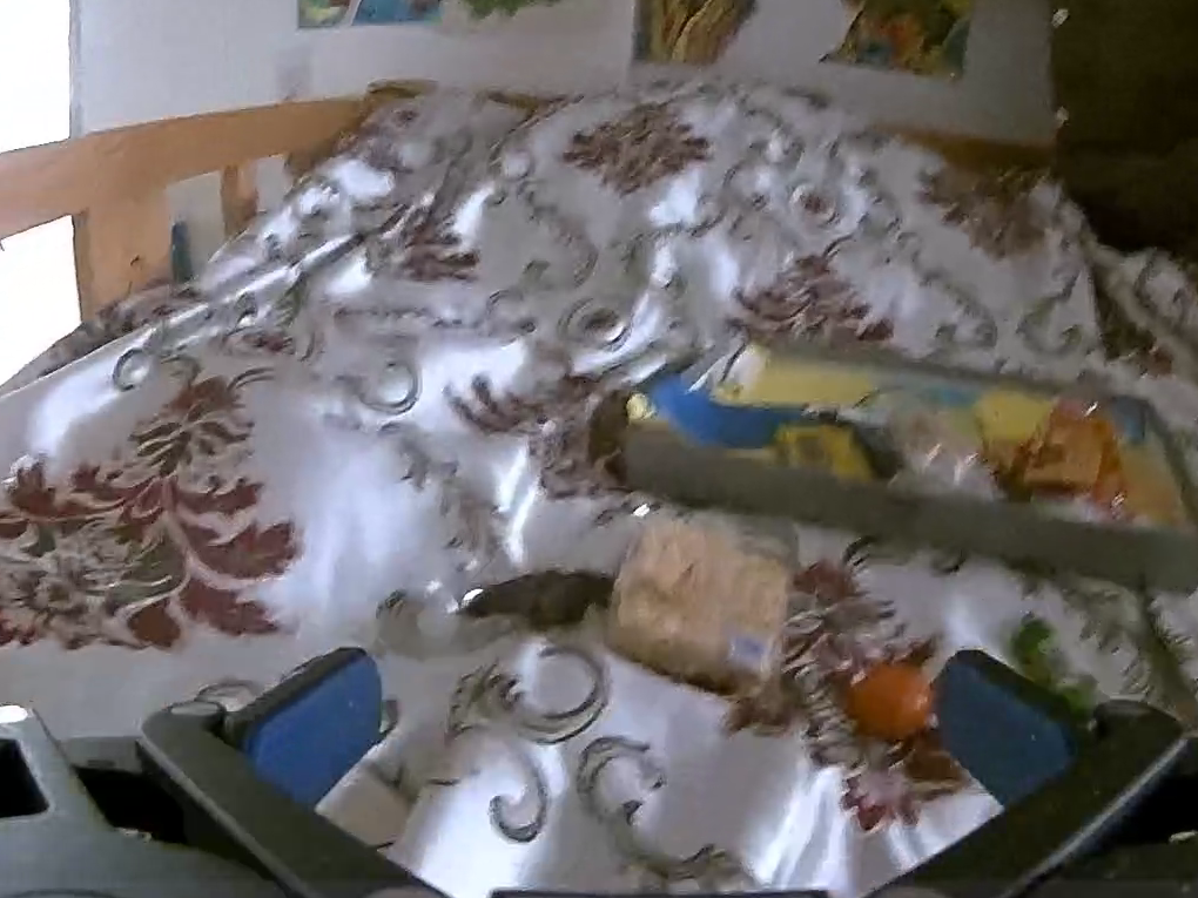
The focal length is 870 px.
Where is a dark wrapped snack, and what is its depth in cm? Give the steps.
Location: (539, 598)
Endpoints: (463, 600), (607, 600)
Size in pixels = 607 - 463 = 144 px
True size ≈ 6.3 cm
Depth = focal length · true size / size in pixels = 870 · 6.3 / 144 = 38.1 cm
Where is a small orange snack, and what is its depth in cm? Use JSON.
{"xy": [888, 697], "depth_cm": 34.8}
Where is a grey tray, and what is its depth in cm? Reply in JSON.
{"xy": [897, 507], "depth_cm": 47.0}
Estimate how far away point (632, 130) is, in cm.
92.4
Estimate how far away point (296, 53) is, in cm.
124.9
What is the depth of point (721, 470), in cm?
49.9
